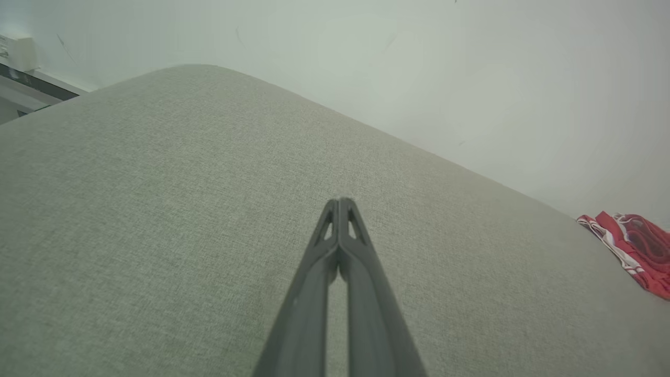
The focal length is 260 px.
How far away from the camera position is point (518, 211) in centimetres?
40.5

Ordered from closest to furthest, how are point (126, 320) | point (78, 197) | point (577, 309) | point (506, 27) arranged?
point (126, 320) → point (78, 197) → point (577, 309) → point (506, 27)

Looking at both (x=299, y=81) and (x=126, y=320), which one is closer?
(x=126, y=320)

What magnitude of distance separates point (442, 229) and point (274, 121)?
0.810 feet

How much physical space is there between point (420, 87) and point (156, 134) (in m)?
0.534

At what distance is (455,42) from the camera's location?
20.45 inches

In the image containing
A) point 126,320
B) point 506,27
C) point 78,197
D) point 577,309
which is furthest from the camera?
point 506,27

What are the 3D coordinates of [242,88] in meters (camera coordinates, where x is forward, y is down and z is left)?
(0.388, -0.171, 0.144)

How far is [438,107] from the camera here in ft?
1.957

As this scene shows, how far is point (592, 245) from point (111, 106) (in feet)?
2.440

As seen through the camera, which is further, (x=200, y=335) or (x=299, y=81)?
(x=299, y=81)

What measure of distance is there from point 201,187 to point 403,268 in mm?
189

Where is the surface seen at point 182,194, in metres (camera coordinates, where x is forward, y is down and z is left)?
(0.202, -0.004, 0.123)

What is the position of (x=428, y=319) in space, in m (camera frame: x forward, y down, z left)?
(0.200, 0.096, -0.075)

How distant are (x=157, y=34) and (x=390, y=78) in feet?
1.812

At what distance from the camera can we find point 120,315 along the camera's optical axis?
0.445 ft

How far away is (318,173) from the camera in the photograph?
27.8 centimetres

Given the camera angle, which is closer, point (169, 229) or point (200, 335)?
point (200, 335)

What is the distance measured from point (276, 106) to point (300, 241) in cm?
24.7

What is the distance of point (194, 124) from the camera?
27.3 cm

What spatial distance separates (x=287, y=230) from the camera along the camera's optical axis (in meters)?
0.213

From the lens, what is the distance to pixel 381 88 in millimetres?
587

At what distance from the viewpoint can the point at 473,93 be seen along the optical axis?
1.869ft
